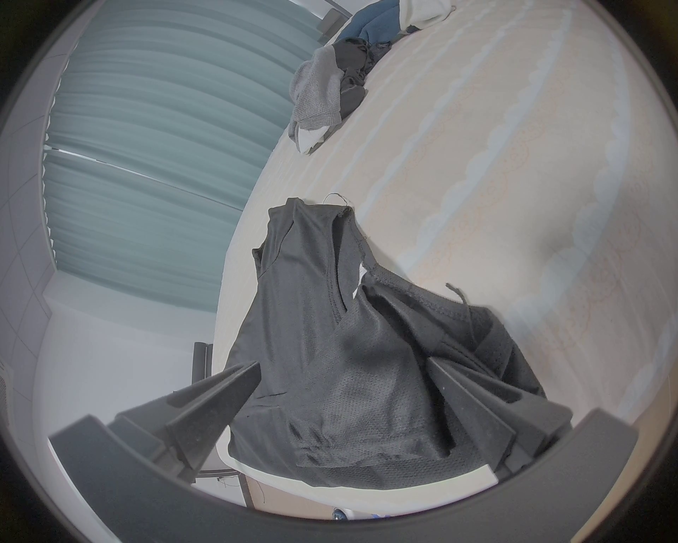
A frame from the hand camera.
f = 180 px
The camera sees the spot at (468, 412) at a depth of 5.2 centimetres.
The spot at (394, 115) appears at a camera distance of 17.2 centimetres.
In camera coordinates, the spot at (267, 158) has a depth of 129.3 centimetres.
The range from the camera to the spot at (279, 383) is 20.8 centimetres.
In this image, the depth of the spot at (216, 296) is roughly 220.1 centimetres.
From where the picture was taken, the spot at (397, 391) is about 8.2 centimetres away.
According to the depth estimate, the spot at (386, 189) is 15.8 centimetres from the camera.
